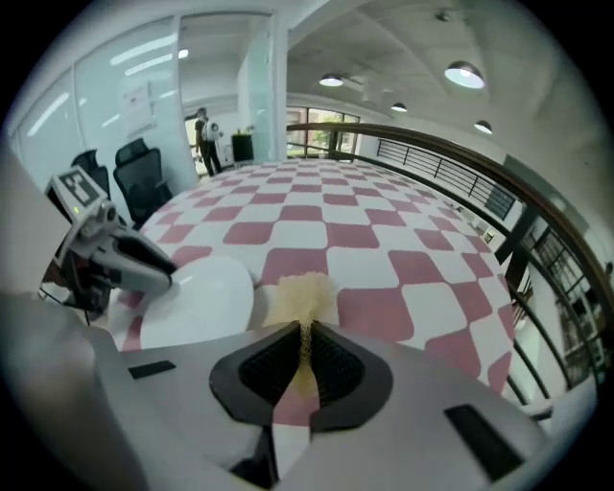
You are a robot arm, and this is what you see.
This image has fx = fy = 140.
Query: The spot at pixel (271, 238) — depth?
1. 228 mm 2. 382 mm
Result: 1.
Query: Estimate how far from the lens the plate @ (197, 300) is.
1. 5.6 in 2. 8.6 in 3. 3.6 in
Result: 1.
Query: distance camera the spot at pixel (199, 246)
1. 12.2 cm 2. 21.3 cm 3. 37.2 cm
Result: 2.
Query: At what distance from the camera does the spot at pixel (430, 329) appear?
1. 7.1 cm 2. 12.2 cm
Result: 2.
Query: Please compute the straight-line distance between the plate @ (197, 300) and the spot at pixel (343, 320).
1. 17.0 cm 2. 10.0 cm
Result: 1.
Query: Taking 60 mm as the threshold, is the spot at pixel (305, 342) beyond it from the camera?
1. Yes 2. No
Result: 1.
